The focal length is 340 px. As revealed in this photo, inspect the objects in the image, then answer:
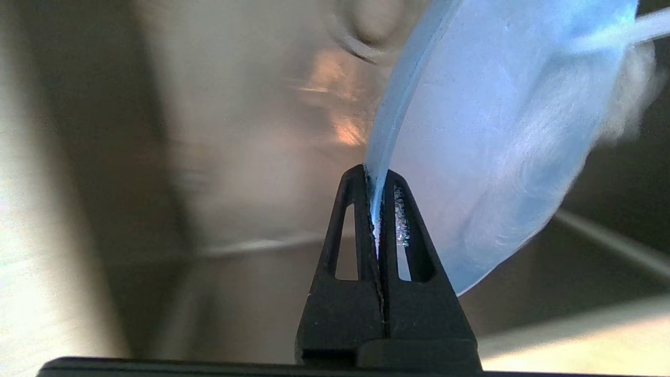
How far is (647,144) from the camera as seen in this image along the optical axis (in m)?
0.361

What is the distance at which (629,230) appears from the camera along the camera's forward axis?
382mm

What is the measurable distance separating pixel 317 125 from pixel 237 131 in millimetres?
90

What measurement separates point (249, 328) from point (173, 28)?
29.8cm

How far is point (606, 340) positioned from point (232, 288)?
1.236 feet

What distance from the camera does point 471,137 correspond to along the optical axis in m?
0.177

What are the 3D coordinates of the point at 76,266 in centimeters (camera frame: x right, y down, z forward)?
(-15.0, 4.4, 19.0)

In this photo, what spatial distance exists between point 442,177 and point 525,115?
62mm

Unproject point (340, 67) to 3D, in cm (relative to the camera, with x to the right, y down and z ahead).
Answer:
(0.3, -13.7, 37.7)

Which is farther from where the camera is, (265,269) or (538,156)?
(265,269)

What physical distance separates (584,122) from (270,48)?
0.946ft

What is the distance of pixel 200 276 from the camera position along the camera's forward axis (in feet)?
1.150

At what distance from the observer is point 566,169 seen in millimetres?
212

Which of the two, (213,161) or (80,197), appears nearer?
(80,197)

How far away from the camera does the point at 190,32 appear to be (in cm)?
33.4

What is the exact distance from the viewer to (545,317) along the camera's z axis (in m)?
0.309

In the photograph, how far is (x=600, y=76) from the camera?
7.48 inches

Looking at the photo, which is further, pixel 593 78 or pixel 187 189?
pixel 187 189

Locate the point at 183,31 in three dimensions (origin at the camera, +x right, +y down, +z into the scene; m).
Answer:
(-0.153, -0.158, 0.332)

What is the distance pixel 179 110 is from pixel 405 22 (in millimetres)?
262

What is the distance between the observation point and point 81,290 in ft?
0.637
